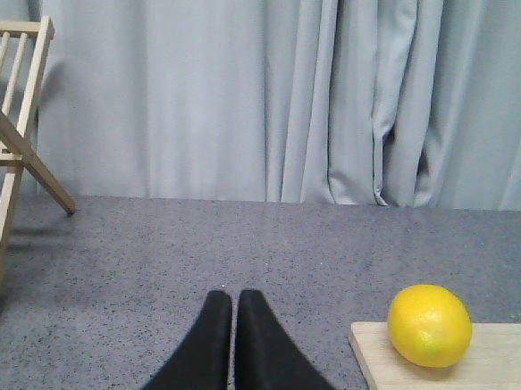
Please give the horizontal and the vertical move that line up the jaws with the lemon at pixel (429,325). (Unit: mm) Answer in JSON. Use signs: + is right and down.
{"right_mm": 157, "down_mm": 147}
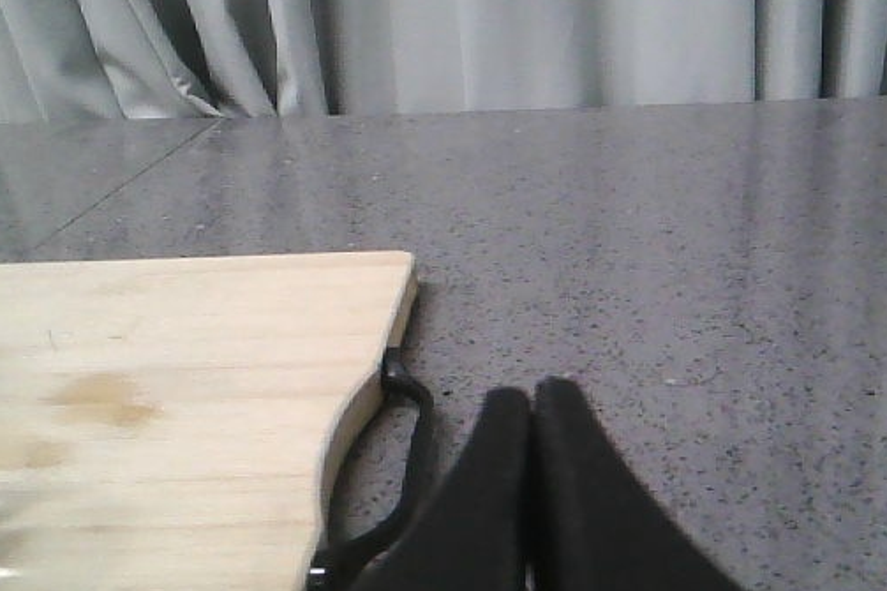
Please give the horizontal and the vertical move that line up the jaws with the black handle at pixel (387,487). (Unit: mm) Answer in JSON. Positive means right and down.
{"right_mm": -45, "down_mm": 100}
